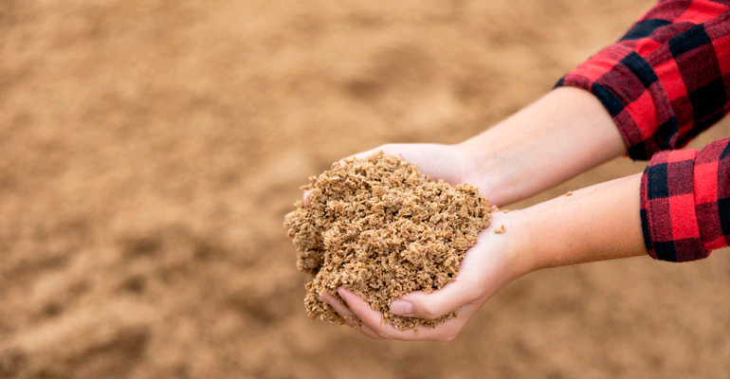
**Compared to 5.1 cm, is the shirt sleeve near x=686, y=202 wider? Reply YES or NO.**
YES

